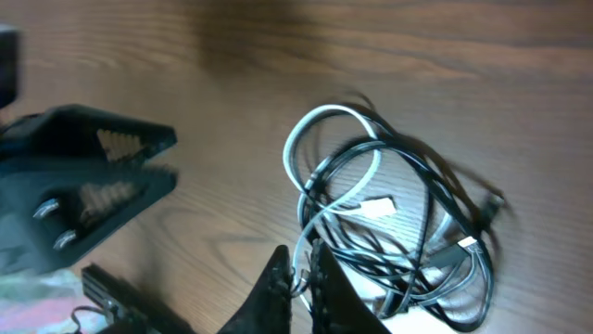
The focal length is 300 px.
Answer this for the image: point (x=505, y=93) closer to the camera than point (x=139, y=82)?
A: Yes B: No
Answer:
A: Yes
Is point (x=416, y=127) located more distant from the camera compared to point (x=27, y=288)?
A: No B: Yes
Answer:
A: No
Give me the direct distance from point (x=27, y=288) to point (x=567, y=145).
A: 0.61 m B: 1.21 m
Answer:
B: 1.21 m
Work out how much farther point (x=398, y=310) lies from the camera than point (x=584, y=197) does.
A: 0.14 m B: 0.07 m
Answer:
B: 0.07 m
